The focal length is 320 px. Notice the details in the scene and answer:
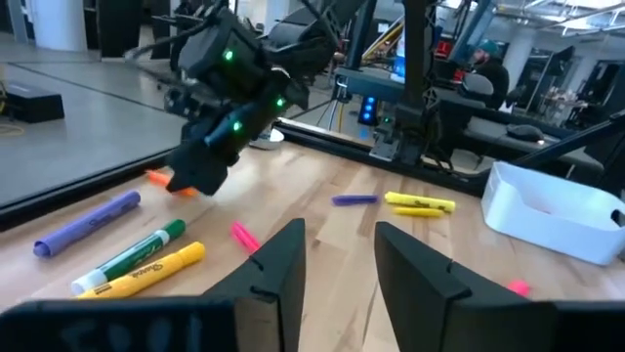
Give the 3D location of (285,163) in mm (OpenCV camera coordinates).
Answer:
(-55, -28, 592)

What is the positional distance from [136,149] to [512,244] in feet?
8.131

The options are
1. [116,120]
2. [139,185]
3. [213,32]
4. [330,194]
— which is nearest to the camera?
[213,32]

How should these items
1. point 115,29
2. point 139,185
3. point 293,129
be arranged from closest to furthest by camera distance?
1. point 139,185
2. point 293,129
3. point 115,29

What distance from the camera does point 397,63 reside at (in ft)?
2.955

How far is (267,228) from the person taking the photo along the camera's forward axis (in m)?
0.394

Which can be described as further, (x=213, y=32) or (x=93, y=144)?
(x=93, y=144)

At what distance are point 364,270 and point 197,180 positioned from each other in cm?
21.1

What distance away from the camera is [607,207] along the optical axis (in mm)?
512

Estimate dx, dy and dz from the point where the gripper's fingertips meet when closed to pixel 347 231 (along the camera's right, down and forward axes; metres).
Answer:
(0.032, 0.051, 0.311)

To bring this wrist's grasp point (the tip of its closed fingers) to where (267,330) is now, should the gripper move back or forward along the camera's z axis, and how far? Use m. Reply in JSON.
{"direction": "back", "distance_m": 0.056}

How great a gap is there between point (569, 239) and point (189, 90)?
21.93 inches

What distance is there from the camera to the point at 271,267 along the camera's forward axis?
0.071 metres

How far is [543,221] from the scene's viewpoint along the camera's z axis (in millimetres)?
462

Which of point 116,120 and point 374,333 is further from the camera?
point 116,120

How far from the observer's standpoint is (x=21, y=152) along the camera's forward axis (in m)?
1.978

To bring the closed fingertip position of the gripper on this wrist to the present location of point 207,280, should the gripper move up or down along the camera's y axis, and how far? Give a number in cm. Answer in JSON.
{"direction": "down", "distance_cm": 7.7}

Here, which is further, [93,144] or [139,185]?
[93,144]

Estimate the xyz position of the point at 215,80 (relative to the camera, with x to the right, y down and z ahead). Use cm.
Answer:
(-10.3, -10.1, 32.4)

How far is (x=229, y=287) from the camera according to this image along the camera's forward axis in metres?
0.062

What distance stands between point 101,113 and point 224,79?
10.316ft

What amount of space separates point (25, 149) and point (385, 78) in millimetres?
2351

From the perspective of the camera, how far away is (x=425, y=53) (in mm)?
539

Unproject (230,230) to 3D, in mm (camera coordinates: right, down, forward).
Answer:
(-100, 61, 374)

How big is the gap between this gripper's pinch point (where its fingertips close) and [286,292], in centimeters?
4.5

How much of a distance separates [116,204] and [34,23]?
17.896 ft

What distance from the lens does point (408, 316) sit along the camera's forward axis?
0.256ft
